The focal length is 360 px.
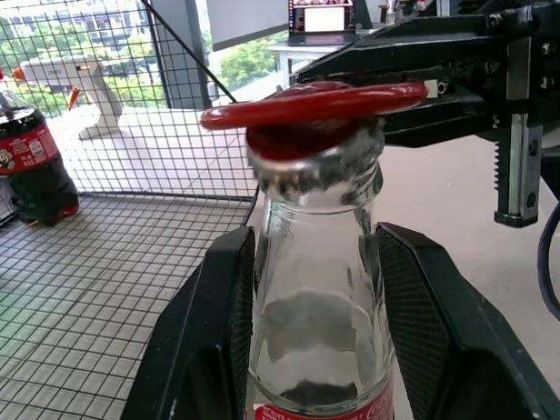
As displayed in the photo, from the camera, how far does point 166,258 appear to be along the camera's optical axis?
11.93 inches

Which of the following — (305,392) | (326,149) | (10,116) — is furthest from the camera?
(10,116)

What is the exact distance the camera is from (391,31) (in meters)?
0.112

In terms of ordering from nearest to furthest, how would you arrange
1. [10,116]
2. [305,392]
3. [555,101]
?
[305,392] → [555,101] → [10,116]

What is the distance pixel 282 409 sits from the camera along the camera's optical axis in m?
0.097

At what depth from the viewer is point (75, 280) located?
28.7 cm

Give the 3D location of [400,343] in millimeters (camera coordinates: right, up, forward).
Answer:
(30, -33, 87)

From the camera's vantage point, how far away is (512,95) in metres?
0.116

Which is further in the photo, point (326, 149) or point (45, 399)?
point (45, 399)

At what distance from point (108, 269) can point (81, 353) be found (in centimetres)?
7.9

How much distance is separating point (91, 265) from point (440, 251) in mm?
298

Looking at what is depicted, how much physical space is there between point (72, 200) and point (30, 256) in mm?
68

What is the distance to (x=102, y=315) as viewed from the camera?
25.6 centimetres

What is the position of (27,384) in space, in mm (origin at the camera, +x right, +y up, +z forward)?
(-155, -107, 217)

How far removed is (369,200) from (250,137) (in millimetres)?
28

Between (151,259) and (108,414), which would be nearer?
(108,414)

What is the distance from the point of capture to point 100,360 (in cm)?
22.7

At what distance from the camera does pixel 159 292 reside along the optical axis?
27.1cm

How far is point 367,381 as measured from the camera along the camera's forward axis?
10.0 cm

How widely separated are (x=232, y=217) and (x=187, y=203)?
60 mm

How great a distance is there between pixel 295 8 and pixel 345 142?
5.551 feet

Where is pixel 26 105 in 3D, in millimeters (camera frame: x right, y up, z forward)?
(-232, 96, 326)
